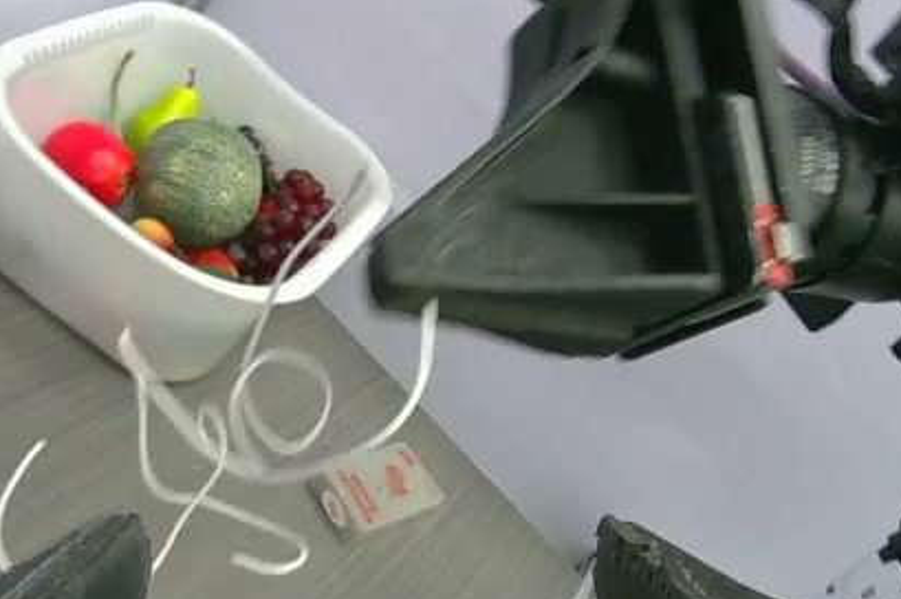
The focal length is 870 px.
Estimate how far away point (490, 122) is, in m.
0.823
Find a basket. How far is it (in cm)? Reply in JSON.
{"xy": [49, 238], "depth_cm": 63.2}
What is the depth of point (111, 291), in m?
0.641
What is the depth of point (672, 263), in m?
0.206
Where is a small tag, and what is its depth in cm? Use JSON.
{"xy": [377, 487], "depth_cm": 76.0}
